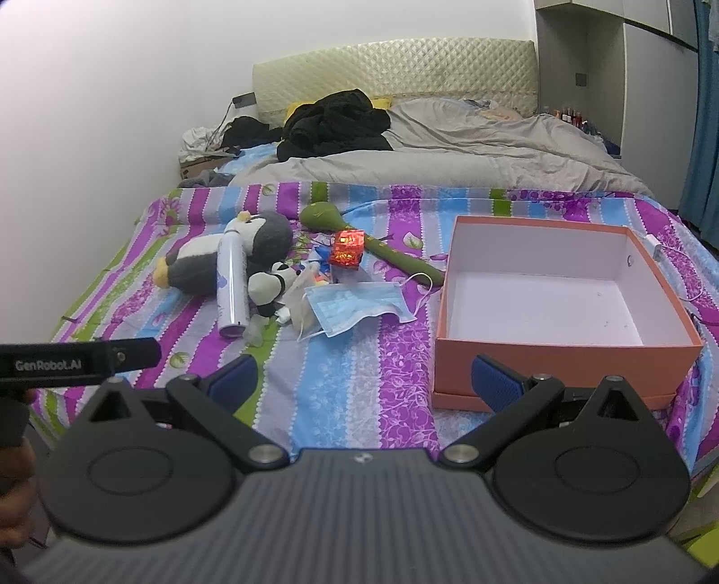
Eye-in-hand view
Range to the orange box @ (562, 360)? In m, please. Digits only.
0.298
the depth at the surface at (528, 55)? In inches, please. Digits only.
62.6
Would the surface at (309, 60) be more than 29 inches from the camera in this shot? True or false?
True.
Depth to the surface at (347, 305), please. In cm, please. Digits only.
51.7
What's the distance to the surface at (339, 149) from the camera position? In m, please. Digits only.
1.158
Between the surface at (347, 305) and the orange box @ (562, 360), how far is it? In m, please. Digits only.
0.323
